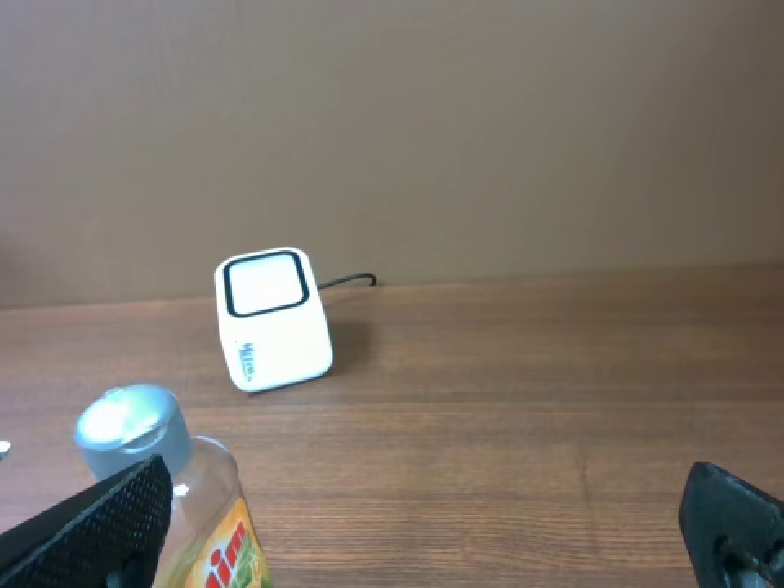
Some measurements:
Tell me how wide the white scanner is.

About 8.7cm

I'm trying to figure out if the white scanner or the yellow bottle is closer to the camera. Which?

The yellow bottle

